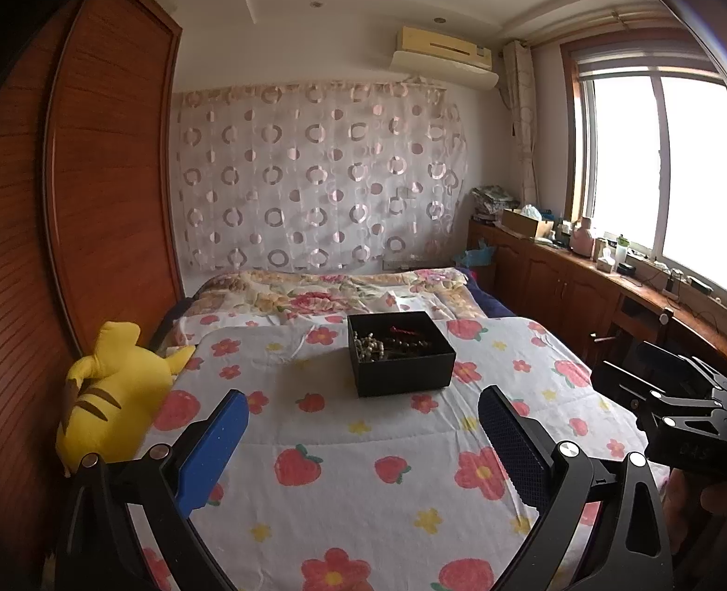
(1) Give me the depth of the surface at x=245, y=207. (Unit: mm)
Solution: 1935 millimeters.
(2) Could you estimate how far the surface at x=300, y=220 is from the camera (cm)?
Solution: Maybe 205.3 centimeters.
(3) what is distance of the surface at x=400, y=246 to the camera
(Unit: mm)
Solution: Maybe 2260 millimeters.
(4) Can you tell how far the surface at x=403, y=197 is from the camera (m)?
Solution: Close to 2.114 meters.
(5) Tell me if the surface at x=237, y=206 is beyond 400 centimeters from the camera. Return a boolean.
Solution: false
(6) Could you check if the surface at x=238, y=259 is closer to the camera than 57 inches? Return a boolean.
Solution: false
